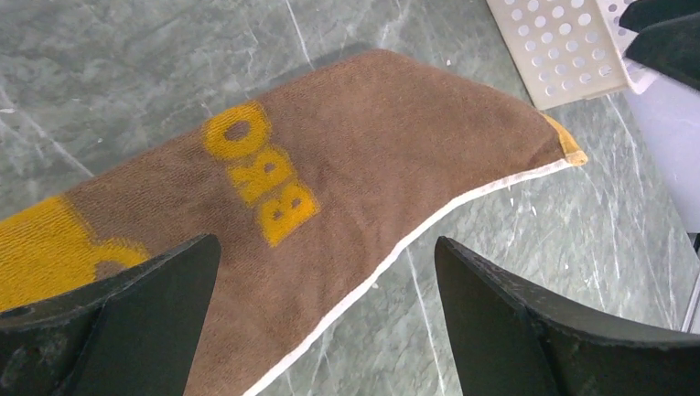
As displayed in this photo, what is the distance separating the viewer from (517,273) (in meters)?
0.34

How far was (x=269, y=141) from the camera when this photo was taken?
218mm

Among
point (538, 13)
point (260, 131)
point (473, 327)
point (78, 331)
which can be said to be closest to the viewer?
point (78, 331)

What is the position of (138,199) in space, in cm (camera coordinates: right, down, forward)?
(-9.6, 0.1, 17.7)

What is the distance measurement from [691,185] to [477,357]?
0.63 m

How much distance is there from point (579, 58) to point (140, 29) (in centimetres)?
32.5

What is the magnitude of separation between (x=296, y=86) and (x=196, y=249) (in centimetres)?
13.5

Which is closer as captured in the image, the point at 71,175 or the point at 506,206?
the point at 71,175

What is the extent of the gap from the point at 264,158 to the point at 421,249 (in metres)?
0.13

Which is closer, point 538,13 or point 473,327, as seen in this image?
point 473,327

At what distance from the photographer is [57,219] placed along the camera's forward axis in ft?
0.52

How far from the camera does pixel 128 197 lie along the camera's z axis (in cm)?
17.4

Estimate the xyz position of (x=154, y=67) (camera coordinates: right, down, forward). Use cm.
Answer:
(-10.1, -6.7, 19.9)

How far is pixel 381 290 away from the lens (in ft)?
0.85

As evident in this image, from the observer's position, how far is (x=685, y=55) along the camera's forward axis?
16.0 cm

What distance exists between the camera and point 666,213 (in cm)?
51.6

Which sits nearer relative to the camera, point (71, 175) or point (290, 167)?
point (71, 175)

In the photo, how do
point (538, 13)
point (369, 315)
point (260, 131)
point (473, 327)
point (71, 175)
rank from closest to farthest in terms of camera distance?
point (473, 327) < point (71, 175) < point (260, 131) < point (369, 315) < point (538, 13)

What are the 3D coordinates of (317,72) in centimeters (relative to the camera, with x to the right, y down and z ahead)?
(-2.0, -7.6, 24.0)

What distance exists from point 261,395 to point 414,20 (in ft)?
0.92

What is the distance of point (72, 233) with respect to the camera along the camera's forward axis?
0.525 ft

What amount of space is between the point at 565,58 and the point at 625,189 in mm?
216

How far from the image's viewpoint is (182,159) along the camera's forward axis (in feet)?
0.62
